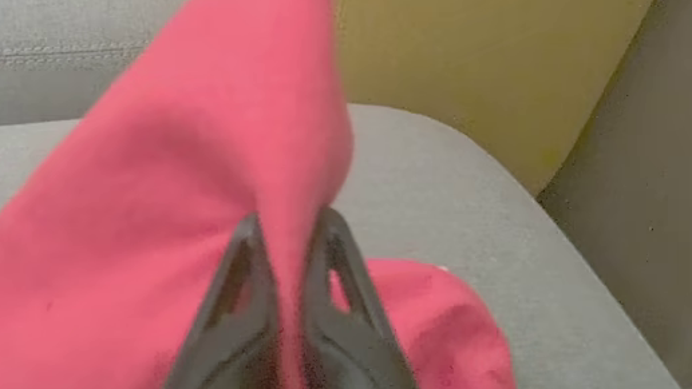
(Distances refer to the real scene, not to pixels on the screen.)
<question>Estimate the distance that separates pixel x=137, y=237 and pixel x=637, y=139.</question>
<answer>59.8 cm</answer>
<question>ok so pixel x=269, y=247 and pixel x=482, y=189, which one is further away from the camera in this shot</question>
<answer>pixel x=482, y=189</answer>
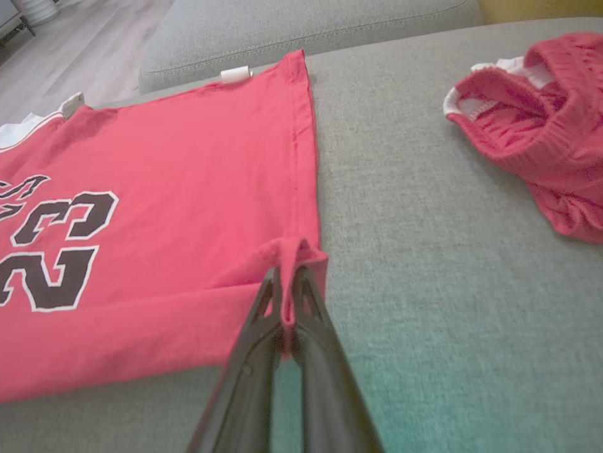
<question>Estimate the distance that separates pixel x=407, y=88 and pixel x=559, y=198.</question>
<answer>13.6 cm</answer>
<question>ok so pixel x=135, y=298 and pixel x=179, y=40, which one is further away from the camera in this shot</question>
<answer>pixel x=179, y=40</answer>
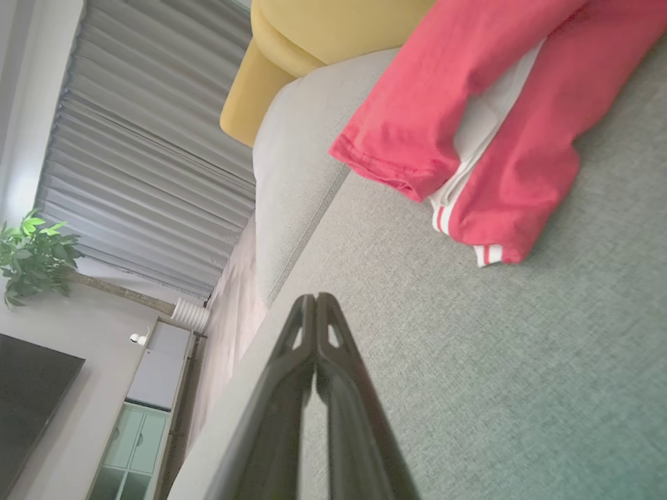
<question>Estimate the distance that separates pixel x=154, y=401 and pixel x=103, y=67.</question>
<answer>299.9 cm</answer>
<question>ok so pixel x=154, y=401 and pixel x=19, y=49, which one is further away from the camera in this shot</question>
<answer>pixel x=19, y=49</answer>
